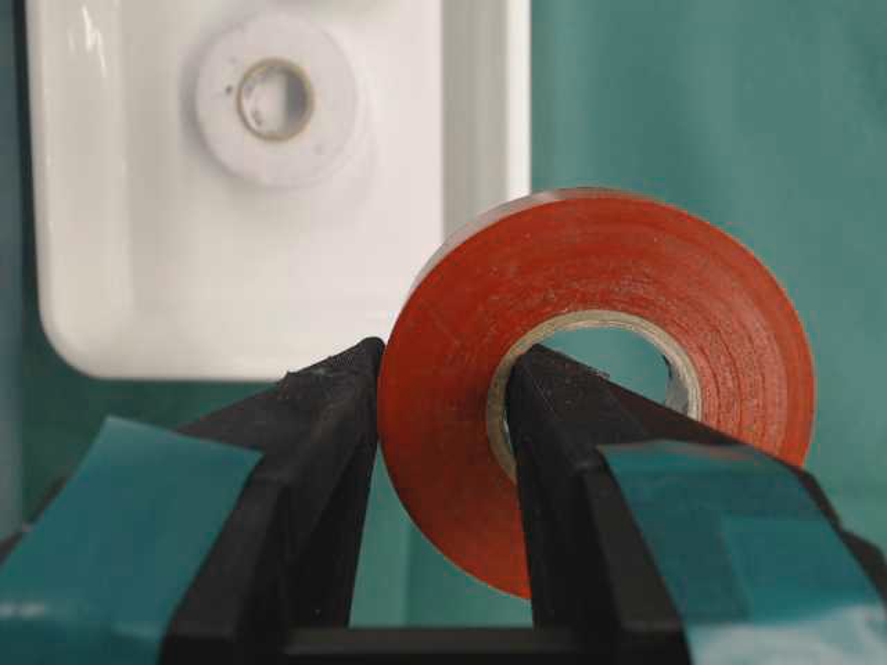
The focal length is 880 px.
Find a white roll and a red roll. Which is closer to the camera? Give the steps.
White roll: pixel (279, 100), depth ≈ 41.7 cm
Red roll: pixel (559, 259), depth ≈ 14.0 cm
Comparison: 14.0 < 41.7
Closer: red roll
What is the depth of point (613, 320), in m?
0.142
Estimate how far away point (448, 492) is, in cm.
15.1
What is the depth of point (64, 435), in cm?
44.4
